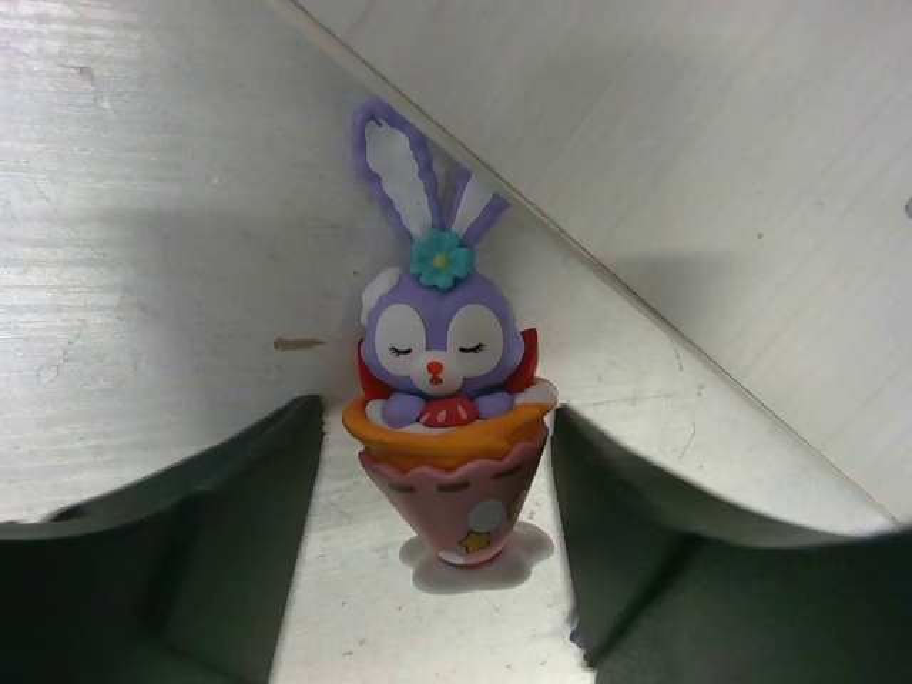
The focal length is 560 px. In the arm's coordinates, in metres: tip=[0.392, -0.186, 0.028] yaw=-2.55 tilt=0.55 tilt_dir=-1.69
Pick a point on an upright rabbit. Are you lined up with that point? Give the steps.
Upright rabbit: pixel (435, 356)
Where the gripper would land: (434, 412)
Offset right in the picture ≈ -0.005 m
Offset up in the picture ≈ 0.026 m
Picture right, in the arm's axes = (cos(yaw), sin(yaw)) = (cos(-2.55), sin(-2.55)) = (-0.830, -0.558)
Picture up, in the arm's axes = (-sin(yaw), cos(yaw)) = (0.558, -0.830)
Move = offset right × picture right + offset up × picture up = -0.005 × (-0.830, -0.558) + 0.026 × (0.558, -0.830) = (0.019, -0.019) m
Target = tip + move = (0.392, -0.186) + (0.019, -0.019) = (0.411, -0.205) m
Length of the move = √(0.019² + (-0.019)²) = 0.027 m
Lined up (within 0.02 m)? 0.027 ≥ 0.02, so no
